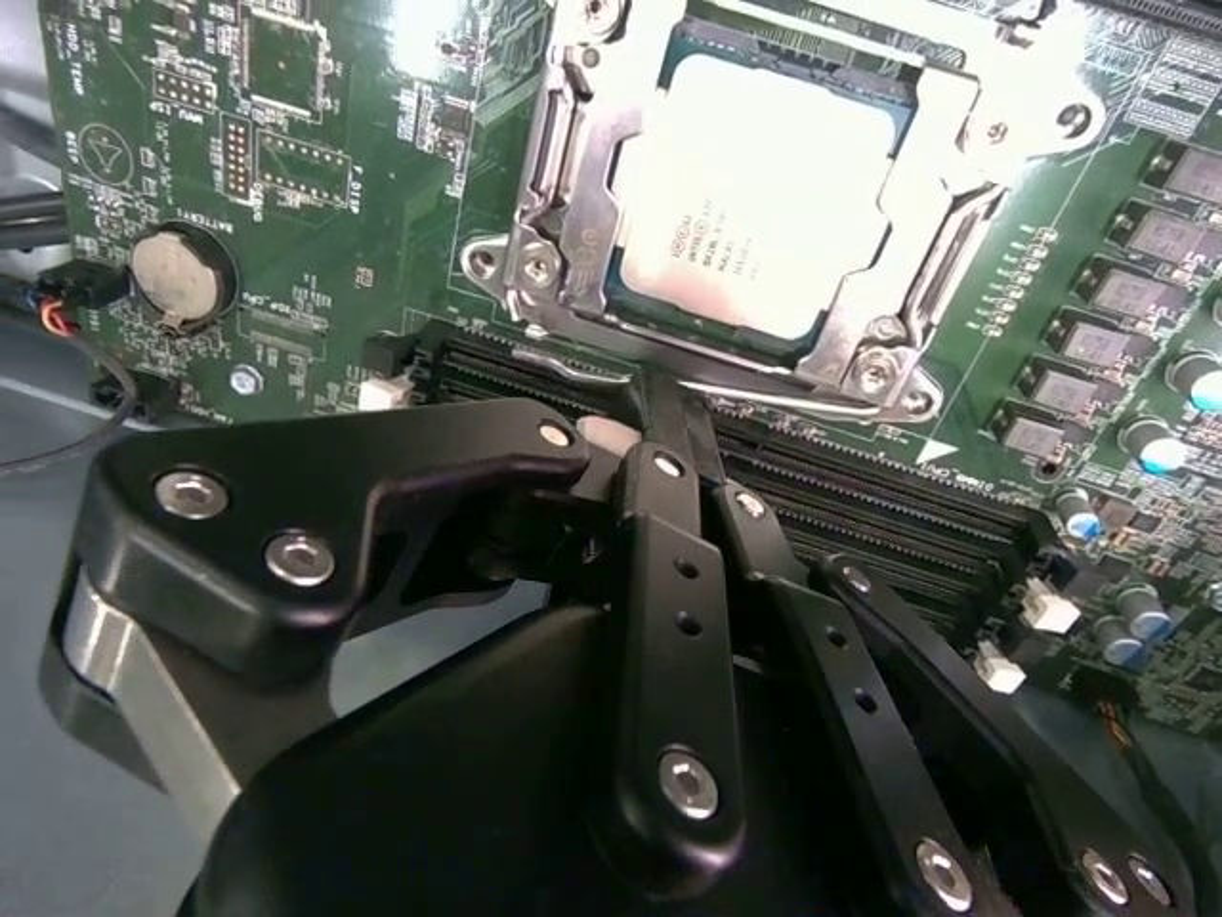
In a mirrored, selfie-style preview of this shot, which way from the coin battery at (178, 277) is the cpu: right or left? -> left
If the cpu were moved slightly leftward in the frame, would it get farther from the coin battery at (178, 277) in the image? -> no
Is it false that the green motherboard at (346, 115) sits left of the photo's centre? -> no
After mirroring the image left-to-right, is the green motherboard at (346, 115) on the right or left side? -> right
